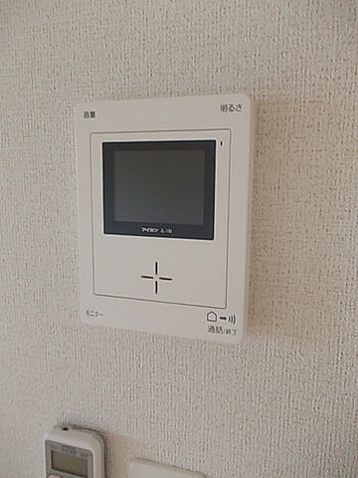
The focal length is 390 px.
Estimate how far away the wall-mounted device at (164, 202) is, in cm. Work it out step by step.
Edge pixels: (164, 97), (164, 334)
True size: about 18.1 cm
Size in pixels = 334 - 97 = 237 px
Depth = focal length * true size / size in pixels = 390 * 18.1 / 237 = 29.8 cm
